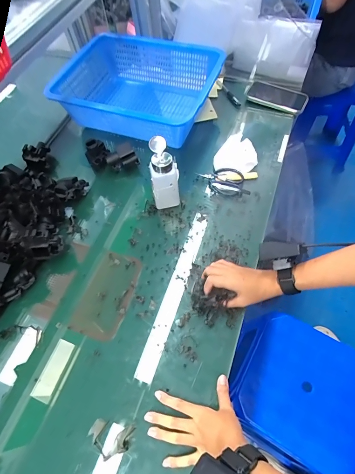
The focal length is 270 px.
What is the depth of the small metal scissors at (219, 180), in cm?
64.4
